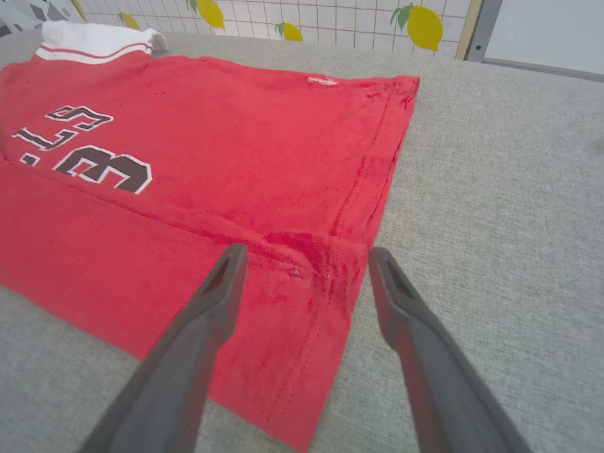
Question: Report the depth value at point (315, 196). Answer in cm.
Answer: About 18.3 centimeters from the camera.

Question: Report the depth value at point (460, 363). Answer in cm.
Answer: About 6.6 centimeters from the camera.

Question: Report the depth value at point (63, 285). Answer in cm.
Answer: About 16.2 centimeters from the camera.

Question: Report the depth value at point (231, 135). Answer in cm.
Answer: About 22.1 centimeters from the camera.

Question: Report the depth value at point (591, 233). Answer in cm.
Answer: About 16.1 centimeters from the camera.

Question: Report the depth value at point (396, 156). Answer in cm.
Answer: About 20.0 centimeters from the camera.

